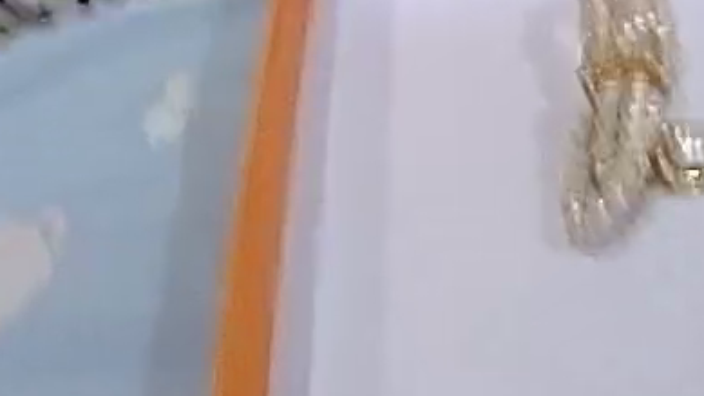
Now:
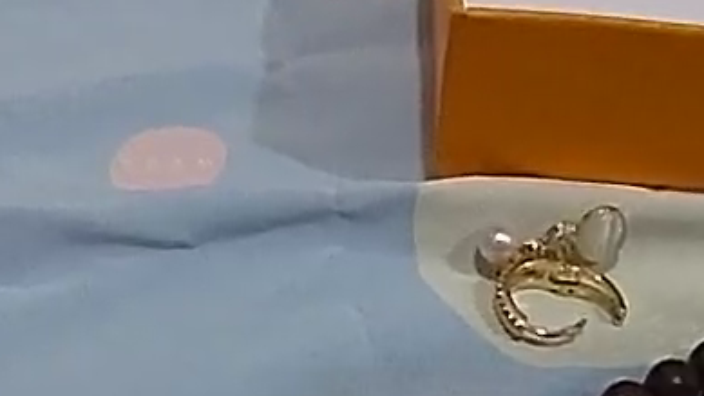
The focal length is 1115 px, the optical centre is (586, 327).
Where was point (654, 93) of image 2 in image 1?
out of view
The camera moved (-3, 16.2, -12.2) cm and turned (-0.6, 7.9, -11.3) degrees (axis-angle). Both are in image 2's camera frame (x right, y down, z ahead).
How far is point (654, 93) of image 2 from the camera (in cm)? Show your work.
Match in image 1: out of view, so can't triangulate
Depth by eye ≈ 16.2 cm
